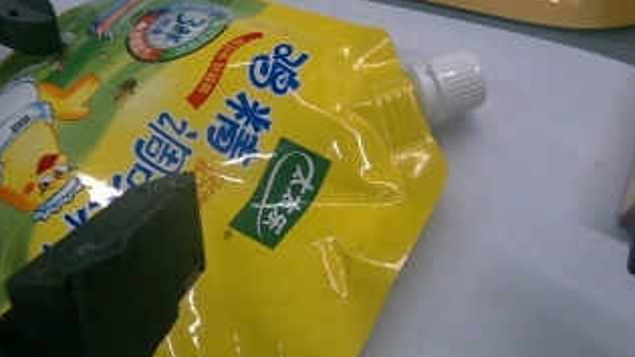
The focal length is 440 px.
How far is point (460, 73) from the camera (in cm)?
14.0
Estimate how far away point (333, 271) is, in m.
0.124
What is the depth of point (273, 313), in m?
0.120
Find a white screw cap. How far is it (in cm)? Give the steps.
Location: (454, 83)
Edge pixels: (418, 95), (483, 74)
Size in pixels = sqrt((483 - 418)**2 + (95 - 74)**2) = 68 px
Physical size ~ 2.2 cm
Distance = focal length * physical size / size in pixels = 440 * 2.2 / 68 = 14.2 cm
